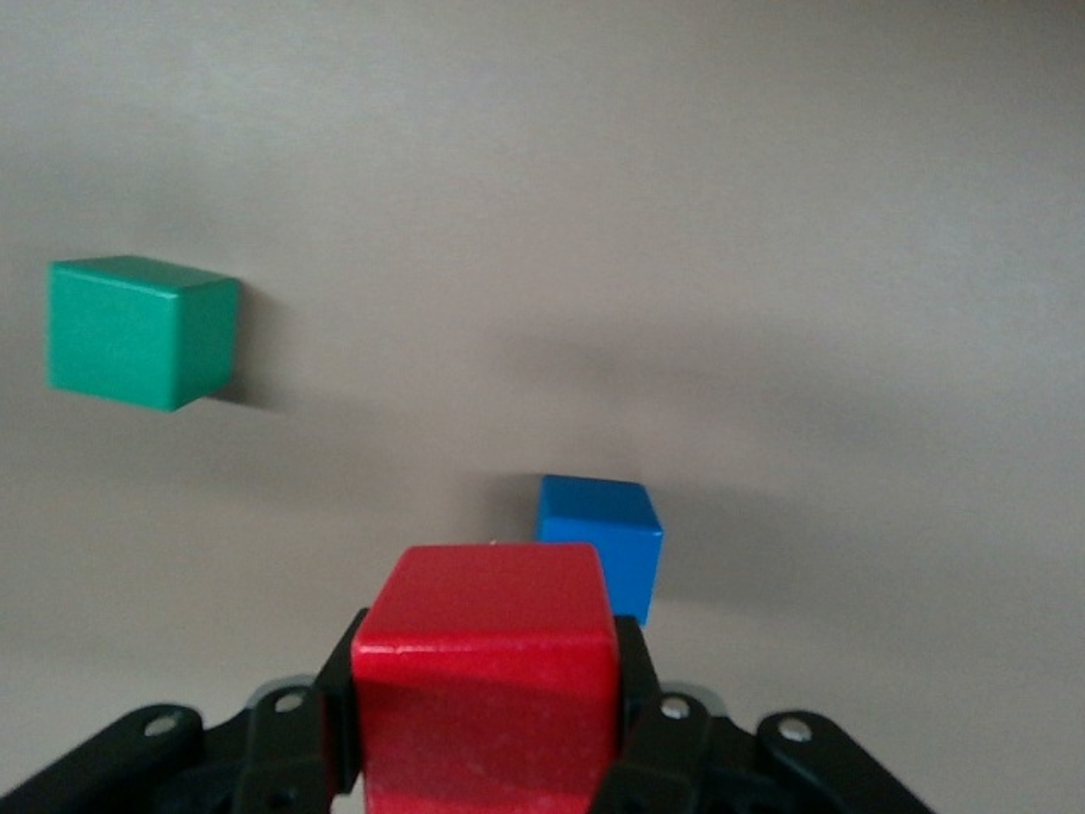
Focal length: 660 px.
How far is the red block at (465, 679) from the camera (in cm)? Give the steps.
Physical size ≈ 5.0 cm
Endpoints: (355, 679), (617, 679)
Size in the image = 617 - 355 = 262 px
Distance = focal length * physical size / size in the image = 660 * 5.0 / 262 = 12.6 cm
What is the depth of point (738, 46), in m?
0.26
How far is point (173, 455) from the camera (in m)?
0.31
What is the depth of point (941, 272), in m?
0.29
